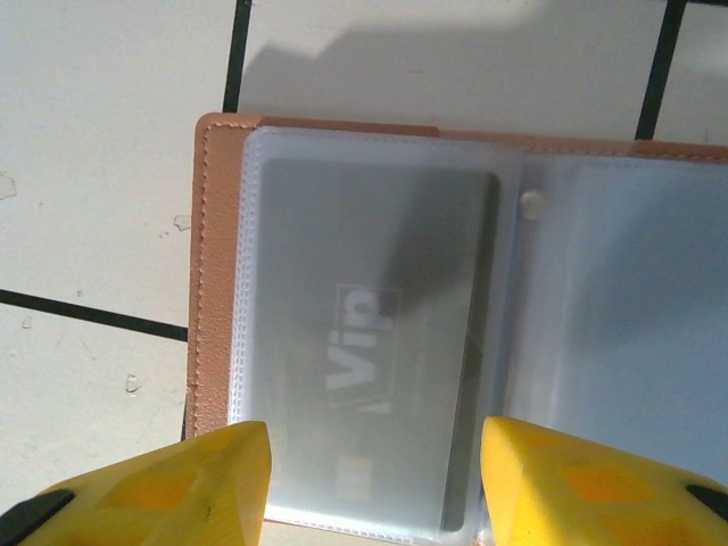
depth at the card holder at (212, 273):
0.115 meters
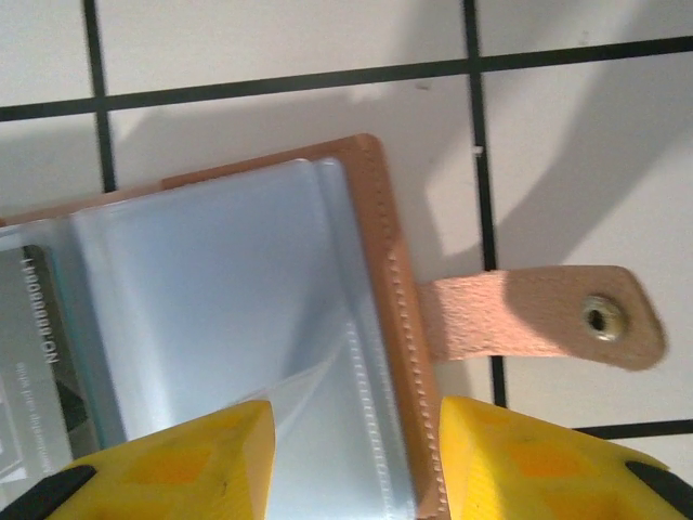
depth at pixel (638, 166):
0.111 meters
